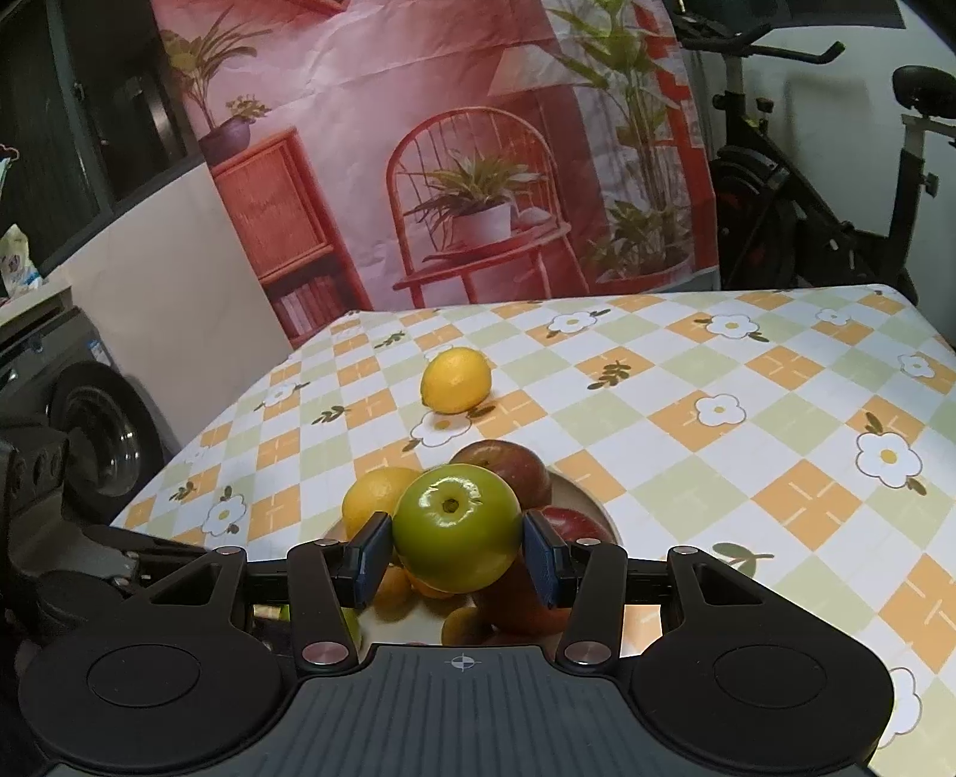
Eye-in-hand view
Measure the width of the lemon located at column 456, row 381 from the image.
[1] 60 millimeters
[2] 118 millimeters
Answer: 1
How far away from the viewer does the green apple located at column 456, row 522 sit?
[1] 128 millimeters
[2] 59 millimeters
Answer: 1
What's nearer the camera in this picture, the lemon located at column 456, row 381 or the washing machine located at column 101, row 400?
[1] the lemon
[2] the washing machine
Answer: 1
